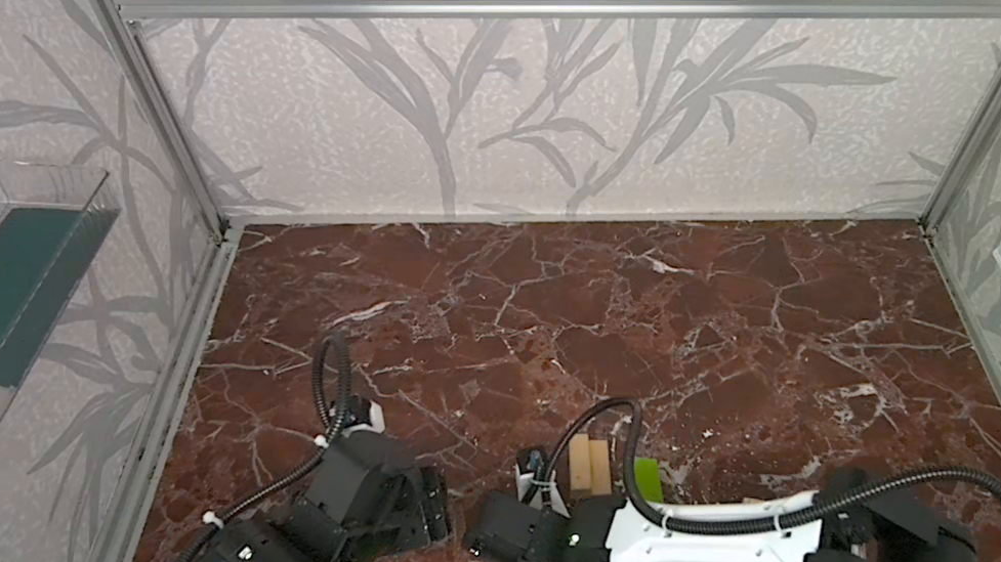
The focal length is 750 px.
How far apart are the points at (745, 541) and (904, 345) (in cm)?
68.9
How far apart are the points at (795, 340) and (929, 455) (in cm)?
22.7
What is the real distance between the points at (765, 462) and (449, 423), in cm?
41.6
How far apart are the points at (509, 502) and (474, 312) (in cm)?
47.7
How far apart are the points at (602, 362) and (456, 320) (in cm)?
22.6
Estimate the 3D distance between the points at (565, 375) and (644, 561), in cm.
48.5
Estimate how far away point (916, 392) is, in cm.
103.7
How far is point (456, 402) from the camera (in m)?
1.026
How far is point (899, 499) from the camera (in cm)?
50.1
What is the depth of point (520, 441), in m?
0.985
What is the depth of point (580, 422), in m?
0.796
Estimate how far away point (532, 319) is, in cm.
111.9
